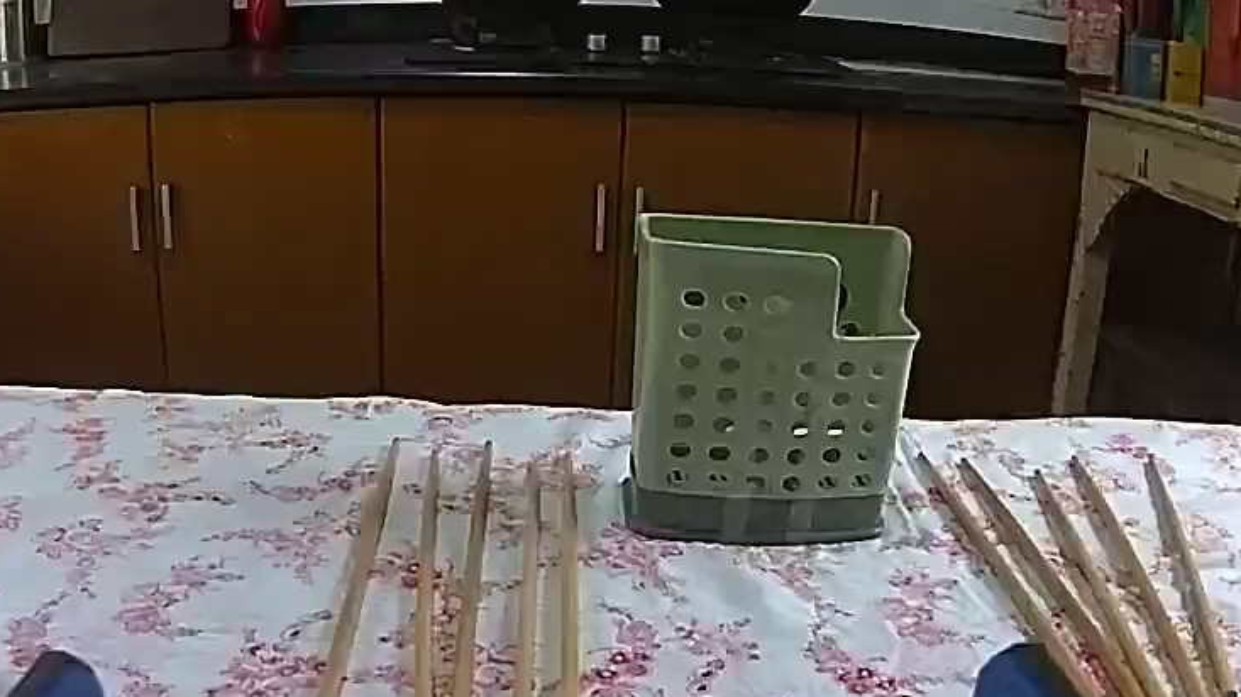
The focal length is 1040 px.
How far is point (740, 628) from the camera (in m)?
0.414
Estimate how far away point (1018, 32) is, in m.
2.025
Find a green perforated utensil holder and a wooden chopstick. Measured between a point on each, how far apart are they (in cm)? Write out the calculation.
Green perforated utensil holder: pixel (771, 334), depth ≈ 44.9 cm
Wooden chopstick: pixel (376, 501), depth ≈ 50.6 cm
Difference across the image ≈ 19.9 cm
Depth difference = 50.6 - 44.9 = 5.7 cm
Distance = sqrt(difference across the image^2 + depth difference^2) = sqrt(19.9^2 + 5.7^2) = 20.7 cm
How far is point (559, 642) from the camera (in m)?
0.404
